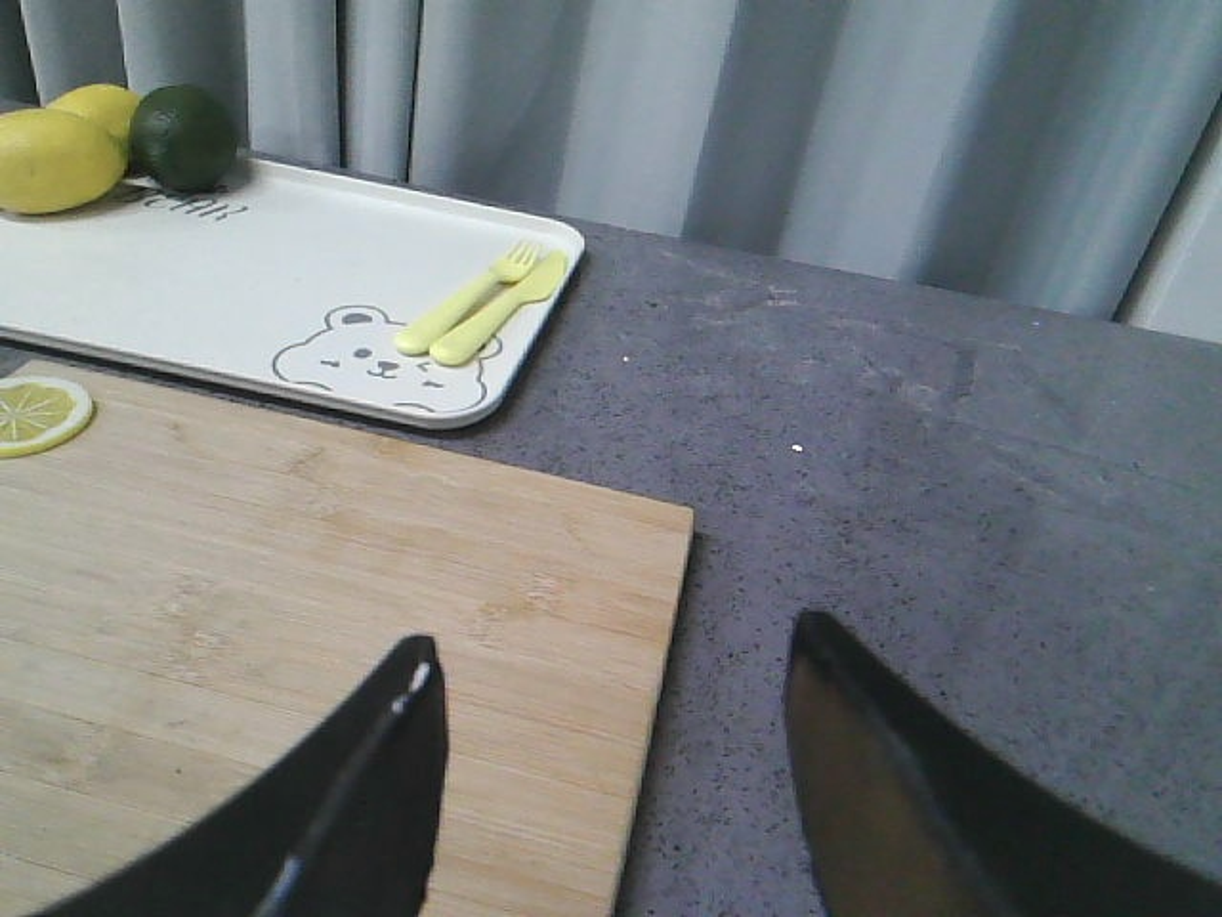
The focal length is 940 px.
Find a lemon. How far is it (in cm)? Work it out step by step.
Pixel: (62, 161)
Edges: (63, 111), (63, 209)
Apparent span = 209 - 111 = 98 px
Real span ≈ 5.8 cm
Depth = focal length · real span / apparent span = 940 · 5.8 / 98 = 55.6 cm
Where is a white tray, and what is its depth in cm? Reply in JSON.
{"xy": [273, 285], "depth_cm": 56.4}
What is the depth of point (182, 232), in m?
0.60
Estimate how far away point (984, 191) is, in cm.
69.3
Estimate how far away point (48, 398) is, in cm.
42.2
